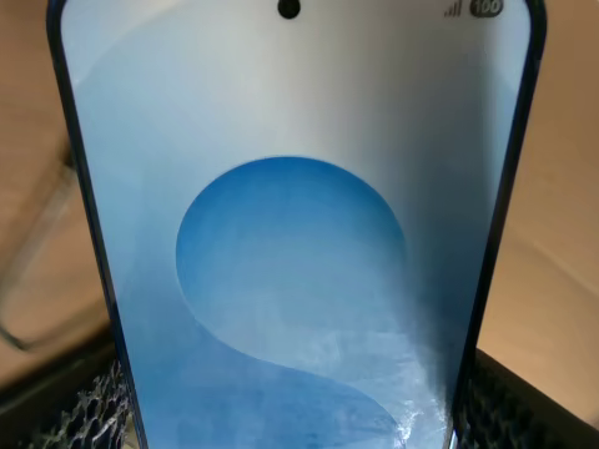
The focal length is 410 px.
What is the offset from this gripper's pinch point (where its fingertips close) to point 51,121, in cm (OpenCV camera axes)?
(-11.3, -8.1, 9.0)

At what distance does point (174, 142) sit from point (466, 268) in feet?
0.194

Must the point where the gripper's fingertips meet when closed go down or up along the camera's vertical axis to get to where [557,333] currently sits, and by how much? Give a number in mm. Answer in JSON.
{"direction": "down", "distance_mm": 193}

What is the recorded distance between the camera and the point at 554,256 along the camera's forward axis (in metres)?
0.820

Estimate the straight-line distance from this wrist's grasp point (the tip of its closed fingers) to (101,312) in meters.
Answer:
0.361

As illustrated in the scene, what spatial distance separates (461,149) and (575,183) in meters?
0.888

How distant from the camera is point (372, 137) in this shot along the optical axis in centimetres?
7.0

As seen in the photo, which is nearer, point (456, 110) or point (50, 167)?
point (456, 110)

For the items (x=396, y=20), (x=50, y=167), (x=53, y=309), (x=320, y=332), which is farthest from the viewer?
(x=53, y=309)

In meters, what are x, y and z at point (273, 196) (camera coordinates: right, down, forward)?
(-0.005, -0.005, 0.074)

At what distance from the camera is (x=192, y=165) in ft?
0.239

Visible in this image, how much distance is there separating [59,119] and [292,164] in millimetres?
165

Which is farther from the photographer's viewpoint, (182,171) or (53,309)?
(53,309)

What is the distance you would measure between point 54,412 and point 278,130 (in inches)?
2.31

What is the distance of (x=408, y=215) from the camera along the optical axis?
7.5 centimetres

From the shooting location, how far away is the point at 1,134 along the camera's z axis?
6.63 inches

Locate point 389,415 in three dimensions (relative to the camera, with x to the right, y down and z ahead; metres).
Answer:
(0.021, 0.044, 0.092)

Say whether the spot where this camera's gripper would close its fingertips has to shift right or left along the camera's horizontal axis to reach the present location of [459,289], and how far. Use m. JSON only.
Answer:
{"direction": "right", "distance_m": 0.033}

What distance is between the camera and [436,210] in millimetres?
74

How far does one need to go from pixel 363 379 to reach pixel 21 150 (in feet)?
0.598

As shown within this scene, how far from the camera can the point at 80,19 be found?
6.4 cm

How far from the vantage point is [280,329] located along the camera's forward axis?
0.278ft

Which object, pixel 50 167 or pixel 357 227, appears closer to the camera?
pixel 357 227

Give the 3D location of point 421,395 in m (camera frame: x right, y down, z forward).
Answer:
(0.027, 0.038, 0.089)

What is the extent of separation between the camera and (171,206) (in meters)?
0.076

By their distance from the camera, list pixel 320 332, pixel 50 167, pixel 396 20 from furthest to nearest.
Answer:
1. pixel 50 167
2. pixel 320 332
3. pixel 396 20
